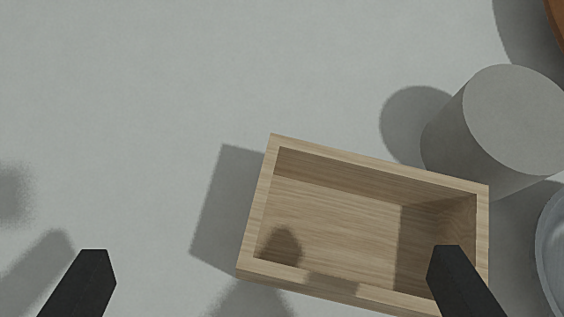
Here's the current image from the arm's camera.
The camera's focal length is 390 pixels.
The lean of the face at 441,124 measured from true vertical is 0 degrees.
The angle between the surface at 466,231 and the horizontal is 90 degrees.
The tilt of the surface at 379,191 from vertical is 0 degrees.
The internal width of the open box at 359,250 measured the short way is 4.5 centimeters.
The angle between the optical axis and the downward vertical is 23 degrees.
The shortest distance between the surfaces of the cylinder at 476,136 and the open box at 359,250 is 1.0 centimeters.
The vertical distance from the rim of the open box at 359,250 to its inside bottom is 3.3 centimeters.
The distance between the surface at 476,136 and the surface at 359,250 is 6.9 centimeters.
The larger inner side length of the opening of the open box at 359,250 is 8.1 centimeters.
